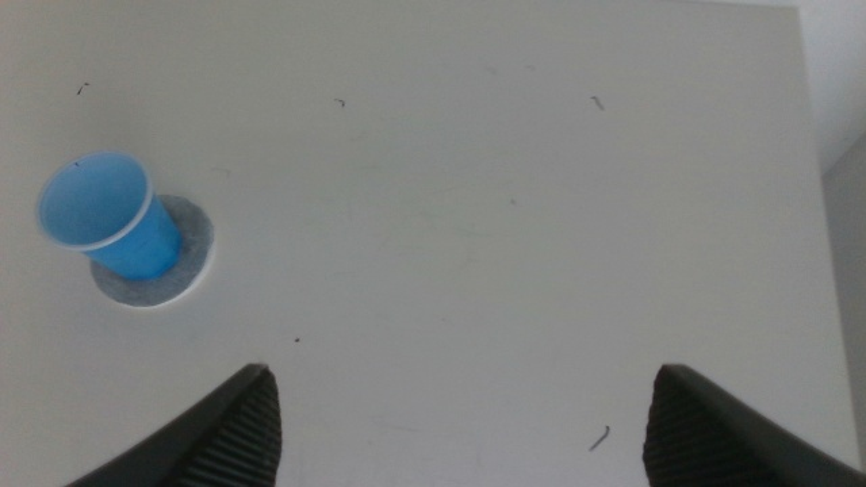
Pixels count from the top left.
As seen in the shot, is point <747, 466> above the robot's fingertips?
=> no
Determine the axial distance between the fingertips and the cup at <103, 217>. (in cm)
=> about 28.1 cm
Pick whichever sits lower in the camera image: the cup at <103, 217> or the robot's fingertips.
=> the robot's fingertips
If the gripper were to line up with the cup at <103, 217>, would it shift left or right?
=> left
